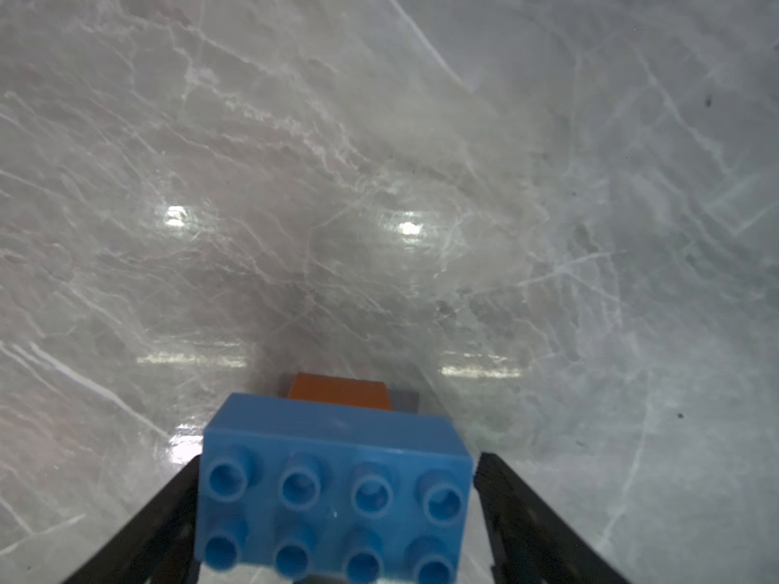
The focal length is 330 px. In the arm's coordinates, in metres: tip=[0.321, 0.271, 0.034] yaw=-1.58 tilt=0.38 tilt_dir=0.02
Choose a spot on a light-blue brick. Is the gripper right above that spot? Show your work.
Light-blue brick: pixel (333, 505)
Where the gripper would land: (348, 471)
Offset right in the picture ~ -0.003 m
Offset up in the picture ~ 0.005 m, after correcting for the viewing angle (in raw pixels, the point is below the landing spot)
Picture right, in the arm's axes = (cos(yaw), sin(yaw)) = (cos(-1.58), sin(-1.58)) = (-0.009, -1.000)
Picture up, in the arm's axes = (-sin(yaw), cos(yaw)) = (1.000, -0.009)
Move = offset right * picture right + offset up * picture up = -0.003 * (-0.009, -1.000) + 0.005 * (1.000, -0.009) = (0.005, 0.003) m
New position = tip + move = (0.321, 0.271) + (0.005, 0.003) = (0.326, 0.274) m
Distance to move = sqrt(0.005**2 + 0.003**2) = 0.006 m
Lined up (within 0.02 m)? 0.006 < 0.02, so yes
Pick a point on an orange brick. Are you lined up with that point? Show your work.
Orange brick: pixel (338, 393)
Where the gripper would land: (348, 471)
Offset right in the picture ~ -0.003 m
Offset up in the picture ~ 0.018 m
Picture right, in the arm's axes = (cos(yaw), sin(yaw)) = (cos(-1.58), sin(-1.58)) = (-0.009, -1.000)
Picture up, in the arm's axes = (-sin(yaw), cos(yaw)) = (1.000, -0.009)
Move = offset right * picture right + offset up * picture up = -0.003 * (-0.009, -1.000) + 0.018 * (1.000, -0.009) = (0.018, 0.003) m
New position = tip + move = (0.321, 0.271) + (0.018, 0.003) = (0.339, 0.274) m
Distance to move = sqrt(0.018**2 + 0.003**2) = 0.018 m
Lined up (within 0.02 m)? 0.018 < 0.02, so yes
